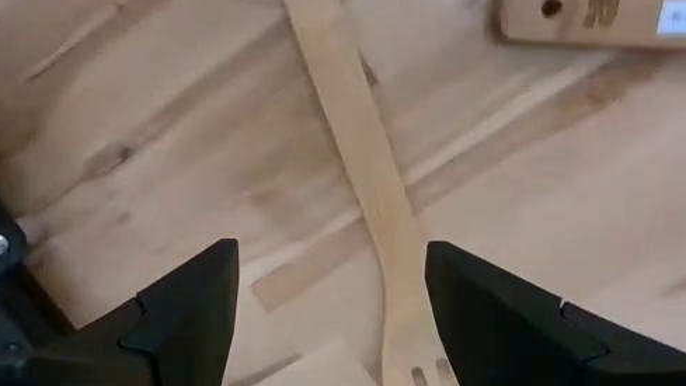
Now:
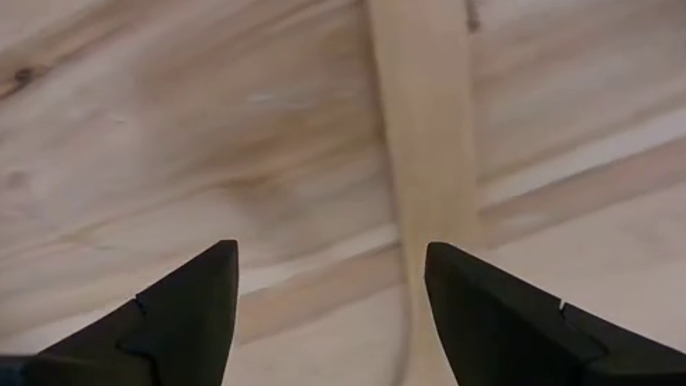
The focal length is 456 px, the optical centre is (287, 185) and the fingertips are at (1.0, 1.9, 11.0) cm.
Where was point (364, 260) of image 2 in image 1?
[343, 232]
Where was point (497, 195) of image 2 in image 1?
[414, 177]
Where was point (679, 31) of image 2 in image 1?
[489, 63]
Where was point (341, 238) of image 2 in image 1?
[326, 220]
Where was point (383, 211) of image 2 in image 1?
[348, 199]
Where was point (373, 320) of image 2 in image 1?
[358, 274]
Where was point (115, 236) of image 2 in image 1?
[187, 244]
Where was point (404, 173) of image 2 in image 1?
[355, 173]
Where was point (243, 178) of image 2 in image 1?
[260, 194]
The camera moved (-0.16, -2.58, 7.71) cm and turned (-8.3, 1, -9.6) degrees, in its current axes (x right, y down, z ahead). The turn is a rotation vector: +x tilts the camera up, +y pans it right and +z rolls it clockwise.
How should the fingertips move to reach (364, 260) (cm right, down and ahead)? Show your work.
In image 1: (343, 232)
Lens distortion: small
Without the rotation = (343, 232) rotated by (8.3, -1, 9.6) degrees = (332, 174)
Parallax in y = 174 - 260 = -86 px
Pixels from centre = 174 - 185 = -11 px
Depth = (focal length × move down - pixels from centre × move ahead) / parallax = (456 × (-2.58) - (-11) × 7.71) / (-86) = (-1176.48 - (-84.81)) / (-86) = -1091.67 / (-86) = 12.7 cm
Right of the camera = (x - centre x) × depth / focal length = (364 - 287) × 12.7 / 456 = 2.1 cm
Down from the camera = (y - centre y) × depth / focal length = (260 - 185) × 12.7 / 456 = 2.1 cm
Offset = (right, down, depth) - fingertips = (2.1, 2.1, 12.7) - (1.0, 1.9, 11.0) = (1.1, 0.2, 1.7) cm
Between the fingers? no
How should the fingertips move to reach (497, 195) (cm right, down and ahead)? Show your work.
In image 1: (414, 177)
Lens distortion: small
Without the rotation = (414, 177) rotated by (8.3, -1, 9.6) degrees = (412, 132)
Parallax in x = 412 - 497 = -85 px
Pixels from centre = 412 - 287 = 125 px
Depth = (focal length × move right - pixels from centre × move ahead) / parallax = (456 × (-0.16) - 125 × 7.71) / (-85) = (-72.96 - 963.75) / (-85) = -1036.71 / (-85) = 12.2 cm
Right of the camera = (x - centre x) × depth / focal length = (497 - 287) × 12.2 / 456 = 5.6 cm
Down from the camera = (y - centre y) × depth / focal length = (195 - 185) × 12.2 / 456 = 0.3 cm
Offset = (right, down, depth) - fingertips = (5.6, 0.3, 12.2) - (1.0, 1.9, 11.0) = (4.6, -1.6, 1.2) cm
Between the fingers? no
